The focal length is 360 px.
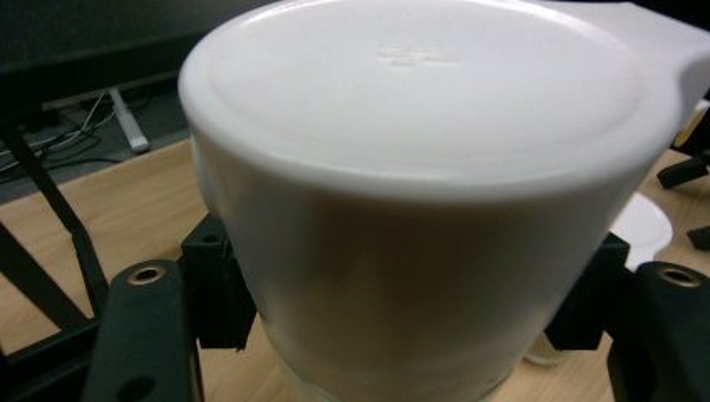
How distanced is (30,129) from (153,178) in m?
2.099

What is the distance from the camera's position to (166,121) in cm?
190.5

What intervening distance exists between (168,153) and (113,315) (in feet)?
1.357

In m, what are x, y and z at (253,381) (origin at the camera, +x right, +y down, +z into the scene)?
(-0.067, 0.119, 0.240)

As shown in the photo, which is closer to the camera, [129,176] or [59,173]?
[129,176]

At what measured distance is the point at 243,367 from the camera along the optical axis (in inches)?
9.68

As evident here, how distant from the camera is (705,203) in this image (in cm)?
39.7

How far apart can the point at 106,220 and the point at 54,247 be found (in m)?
0.048

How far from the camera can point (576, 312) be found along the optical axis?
0.262 ft

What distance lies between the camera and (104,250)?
0.322 m

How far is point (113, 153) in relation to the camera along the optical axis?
67.81 inches

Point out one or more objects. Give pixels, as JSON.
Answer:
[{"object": "white-lidded jar", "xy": [419, 210]}]

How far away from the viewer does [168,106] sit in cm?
202.2

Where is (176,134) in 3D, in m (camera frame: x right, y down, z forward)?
(-0.889, -0.331, 1.801)

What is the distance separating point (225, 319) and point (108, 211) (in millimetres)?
350

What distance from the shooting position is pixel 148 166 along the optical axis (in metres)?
0.410

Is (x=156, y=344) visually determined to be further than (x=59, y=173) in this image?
No
